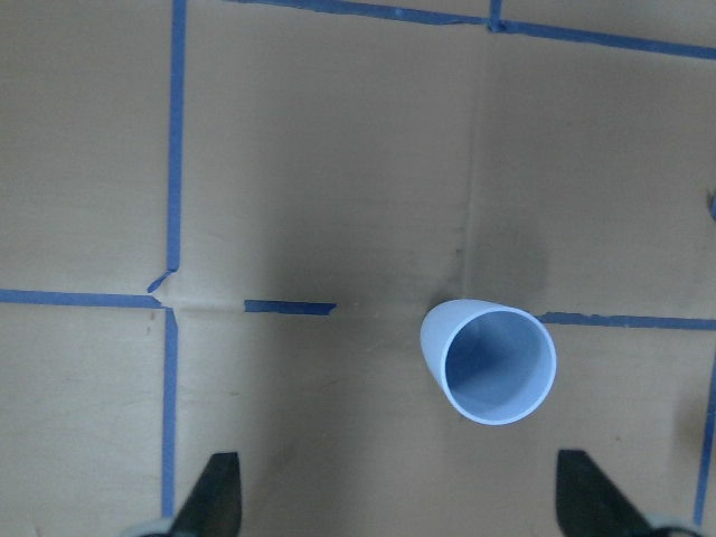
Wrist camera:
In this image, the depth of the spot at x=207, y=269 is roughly 41.1 cm.
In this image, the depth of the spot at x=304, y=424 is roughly 43.4 cm.
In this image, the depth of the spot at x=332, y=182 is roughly 41.6 cm.
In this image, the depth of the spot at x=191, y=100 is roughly 39.6 cm.
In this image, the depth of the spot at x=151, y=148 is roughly 39.6 cm.
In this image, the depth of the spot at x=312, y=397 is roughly 43.2 cm.
